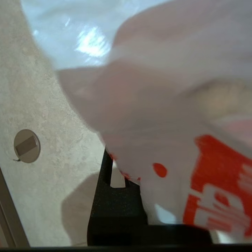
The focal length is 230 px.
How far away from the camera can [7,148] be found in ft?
1.337

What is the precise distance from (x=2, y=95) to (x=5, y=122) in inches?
2.00

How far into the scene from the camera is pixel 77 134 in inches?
14.37

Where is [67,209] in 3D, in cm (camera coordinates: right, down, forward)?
(-9.8, 13.9, 37.6)

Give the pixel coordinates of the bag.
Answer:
[200,105]

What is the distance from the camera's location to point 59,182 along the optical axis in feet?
1.244

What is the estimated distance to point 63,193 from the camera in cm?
37.8

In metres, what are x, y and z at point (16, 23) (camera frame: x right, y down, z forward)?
(-0.194, -0.182, 0.393)

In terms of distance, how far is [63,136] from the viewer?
0.373 metres

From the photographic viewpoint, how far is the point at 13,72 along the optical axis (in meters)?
0.399

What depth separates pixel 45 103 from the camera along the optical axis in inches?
14.99

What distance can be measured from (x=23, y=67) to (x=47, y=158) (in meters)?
0.165

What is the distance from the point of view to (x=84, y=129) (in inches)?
14.18

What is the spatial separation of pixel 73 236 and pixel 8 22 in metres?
0.390

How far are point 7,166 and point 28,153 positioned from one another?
57 millimetres
